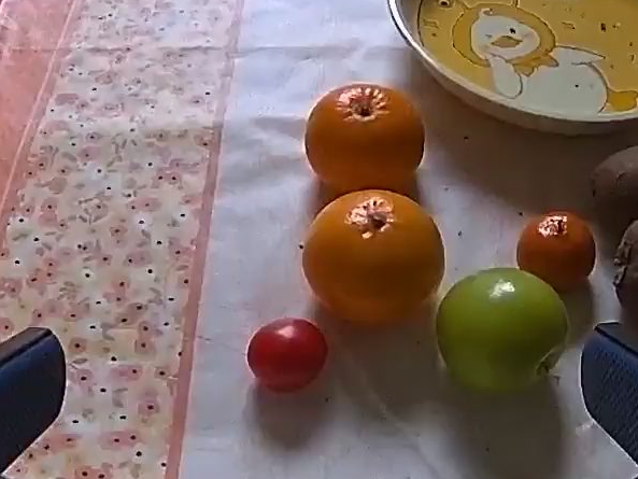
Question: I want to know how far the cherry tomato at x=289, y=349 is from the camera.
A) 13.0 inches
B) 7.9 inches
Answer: A

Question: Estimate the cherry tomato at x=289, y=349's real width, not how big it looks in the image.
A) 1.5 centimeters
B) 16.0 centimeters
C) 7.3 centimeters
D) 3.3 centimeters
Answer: D

